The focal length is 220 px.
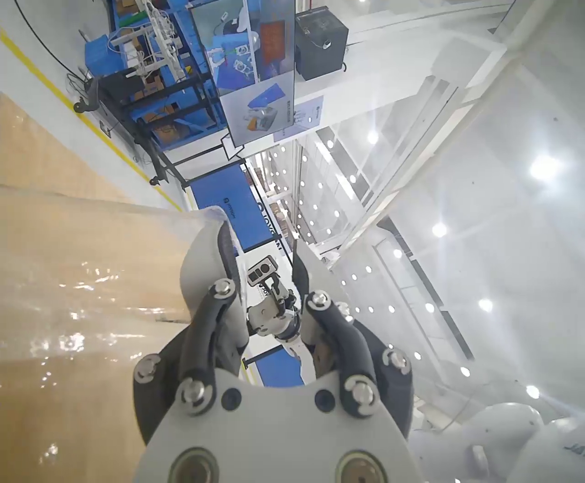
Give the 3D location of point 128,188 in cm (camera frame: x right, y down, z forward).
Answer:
(-133.6, -50.0, 188.2)

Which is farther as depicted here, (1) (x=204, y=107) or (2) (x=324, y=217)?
(2) (x=324, y=217)

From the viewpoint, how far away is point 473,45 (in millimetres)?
2896

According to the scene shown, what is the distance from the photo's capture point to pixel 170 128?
265.2cm

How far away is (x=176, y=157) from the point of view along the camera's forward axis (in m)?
3.064

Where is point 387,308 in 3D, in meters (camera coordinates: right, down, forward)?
(3.137, 1.850, 6.311)

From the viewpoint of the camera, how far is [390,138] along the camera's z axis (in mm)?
4535

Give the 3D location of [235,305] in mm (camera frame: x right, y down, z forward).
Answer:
(-18, 25, 90)

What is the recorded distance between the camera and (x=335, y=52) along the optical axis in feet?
9.078

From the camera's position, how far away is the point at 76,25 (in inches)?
74.25

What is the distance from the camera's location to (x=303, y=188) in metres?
6.245

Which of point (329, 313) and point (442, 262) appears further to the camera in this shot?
point (442, 262)

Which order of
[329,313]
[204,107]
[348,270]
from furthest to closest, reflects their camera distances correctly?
1. [348,270]
2. [204,107]
3. [329,313]

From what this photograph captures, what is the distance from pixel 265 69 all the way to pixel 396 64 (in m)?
2.389

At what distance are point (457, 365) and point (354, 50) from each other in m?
6.541

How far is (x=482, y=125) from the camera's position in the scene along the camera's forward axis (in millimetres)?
3706

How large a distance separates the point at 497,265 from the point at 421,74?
362.3 centimetres

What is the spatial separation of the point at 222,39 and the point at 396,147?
13.485 ft

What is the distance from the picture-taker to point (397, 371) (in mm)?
67

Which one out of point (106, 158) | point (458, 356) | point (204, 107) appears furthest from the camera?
point (458, 356)

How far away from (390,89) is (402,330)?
5739 mm

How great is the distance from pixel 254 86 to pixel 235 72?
0.247 meters

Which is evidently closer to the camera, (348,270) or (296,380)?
(296,380)
